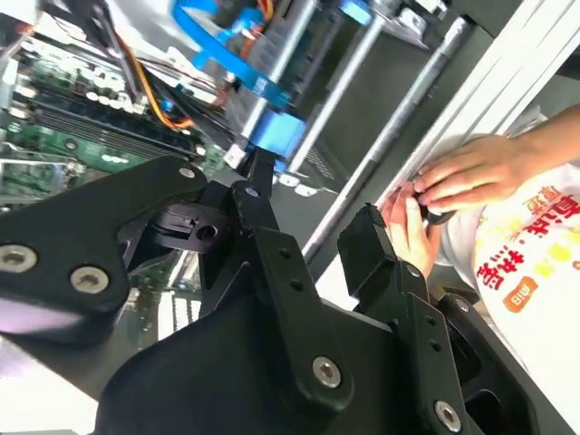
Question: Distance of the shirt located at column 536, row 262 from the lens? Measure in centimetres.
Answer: Depth: 65.8 centimetres.

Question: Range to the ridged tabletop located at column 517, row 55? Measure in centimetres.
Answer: The camera is 42.9 centimetres from the ridged tabletop located at column 517, row 55.

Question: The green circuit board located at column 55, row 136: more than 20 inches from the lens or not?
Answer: no

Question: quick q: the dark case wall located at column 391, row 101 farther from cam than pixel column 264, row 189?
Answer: yes

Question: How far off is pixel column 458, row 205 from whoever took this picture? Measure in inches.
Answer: 18.0 inches.

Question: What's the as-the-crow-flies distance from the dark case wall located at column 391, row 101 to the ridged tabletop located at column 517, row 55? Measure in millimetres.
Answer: 292 millimetres or so.

